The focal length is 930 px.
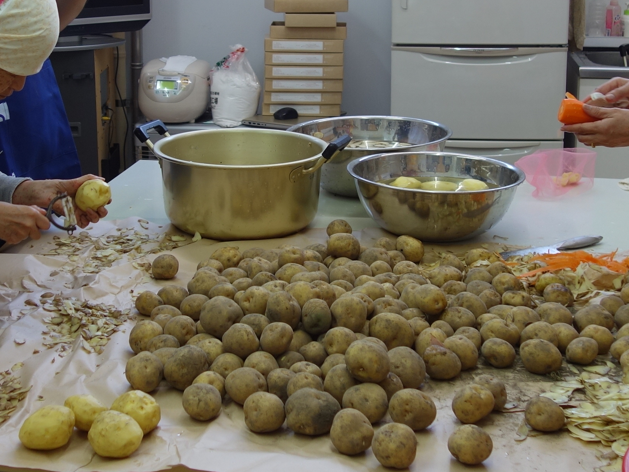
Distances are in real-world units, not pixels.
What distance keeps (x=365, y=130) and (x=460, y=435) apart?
1600mm

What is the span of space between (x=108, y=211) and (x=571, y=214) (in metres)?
1.22

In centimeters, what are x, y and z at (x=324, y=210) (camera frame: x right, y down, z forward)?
(2, -7, 248)

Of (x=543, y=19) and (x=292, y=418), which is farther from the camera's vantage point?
(x=543, y=19)

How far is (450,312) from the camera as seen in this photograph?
5.65 feet

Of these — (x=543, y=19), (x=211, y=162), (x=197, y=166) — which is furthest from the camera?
(x=543, y=19)

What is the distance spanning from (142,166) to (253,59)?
97.7 inches

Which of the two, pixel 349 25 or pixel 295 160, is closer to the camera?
pixel 295 160

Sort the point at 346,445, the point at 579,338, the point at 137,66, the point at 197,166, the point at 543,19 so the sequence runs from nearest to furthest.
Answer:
the point at 346,445 < the point at 579,338 < the point at 197,166 < the point at 543,19 < the point at 137,66

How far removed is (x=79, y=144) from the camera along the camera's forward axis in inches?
192

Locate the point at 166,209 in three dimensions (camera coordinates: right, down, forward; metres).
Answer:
(-0.37, -0.07, 2.31)

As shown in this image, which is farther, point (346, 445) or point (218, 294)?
point (218, 294)

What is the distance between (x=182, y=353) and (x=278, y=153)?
1.07 meters

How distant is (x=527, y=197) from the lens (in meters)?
2.64

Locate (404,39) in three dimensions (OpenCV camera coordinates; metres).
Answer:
(0.44, -0.96, 4.48)

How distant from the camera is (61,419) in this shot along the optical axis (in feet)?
4.40

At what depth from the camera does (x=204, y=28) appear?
528 centimetres

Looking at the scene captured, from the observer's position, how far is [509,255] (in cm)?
214

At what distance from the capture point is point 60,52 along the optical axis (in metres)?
4.57

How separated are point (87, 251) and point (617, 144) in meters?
1.19

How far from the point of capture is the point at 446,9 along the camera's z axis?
14.5ft

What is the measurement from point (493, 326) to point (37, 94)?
4.65 feet

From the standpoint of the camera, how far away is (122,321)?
176cm
